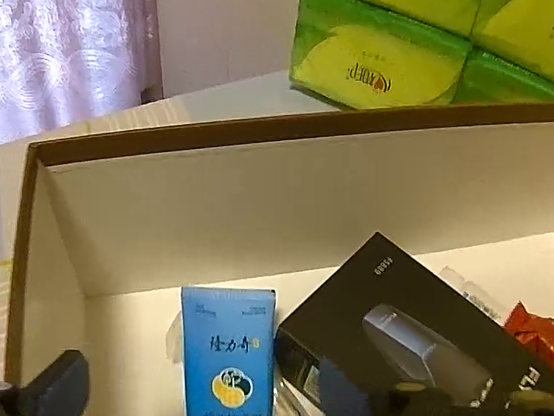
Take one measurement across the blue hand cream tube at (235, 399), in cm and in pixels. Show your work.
True size: about 3.9 cm
Edge pixels: (185, 399), (272, 399)
Apparent size = 272 - 185 = 87 px
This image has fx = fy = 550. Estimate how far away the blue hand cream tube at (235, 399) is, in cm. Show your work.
Depth = focal length * true size / apparent size = 550 * 3.9 / 87 = 24.7 cm
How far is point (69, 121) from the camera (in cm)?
138.4
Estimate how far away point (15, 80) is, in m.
1.24
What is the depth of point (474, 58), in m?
0.32
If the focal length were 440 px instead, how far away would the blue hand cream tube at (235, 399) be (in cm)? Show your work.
Depth = focal length * true size / apparent size = 440 * 3.9 / 87 = 19.7 cm
